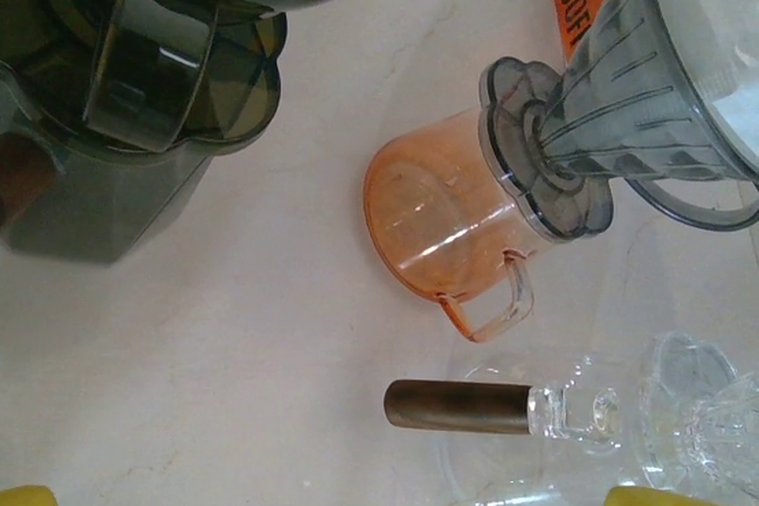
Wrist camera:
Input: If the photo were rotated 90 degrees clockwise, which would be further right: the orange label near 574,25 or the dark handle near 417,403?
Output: The orange label
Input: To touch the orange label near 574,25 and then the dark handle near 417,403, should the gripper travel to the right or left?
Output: Left
